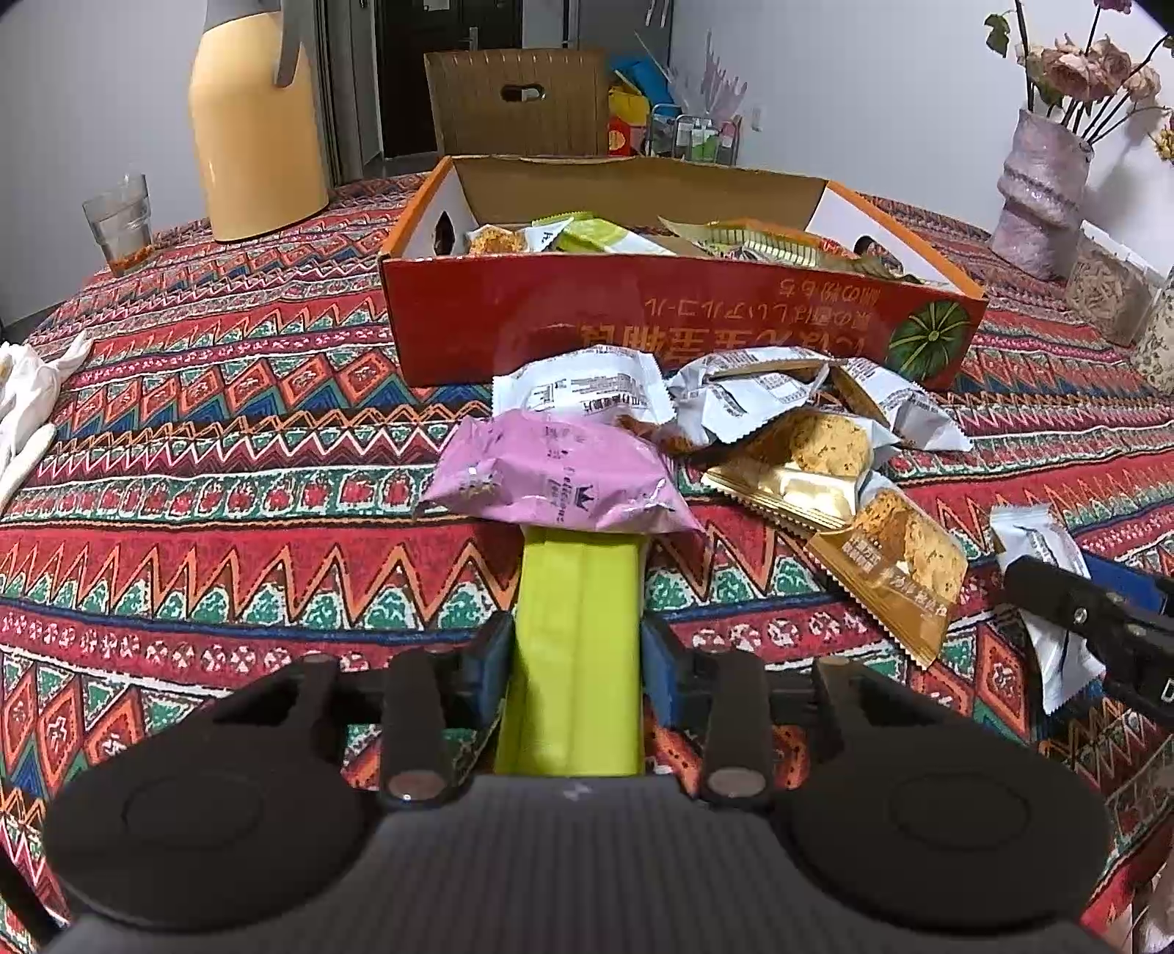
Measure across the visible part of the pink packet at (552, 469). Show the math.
Real span ~ 7.4 cm
Endpoints: (439, 459), (674, 481)
Span in pixels = sqrt((674 - 439)**2 + (481 - 459)**2) = 236 px
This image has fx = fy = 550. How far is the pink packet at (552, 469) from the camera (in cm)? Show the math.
Depth = focal length * real span / span in pixels = 550 * 7.4 / 236 = 17.2 cm
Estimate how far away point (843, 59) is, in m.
0.980
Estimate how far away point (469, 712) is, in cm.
9.8
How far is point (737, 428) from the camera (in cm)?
17.8
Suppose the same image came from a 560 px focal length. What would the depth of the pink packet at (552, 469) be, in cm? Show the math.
Depth = focal length * real span / span in pixels = 560 * 7.4 / 236 = 17.6 cm
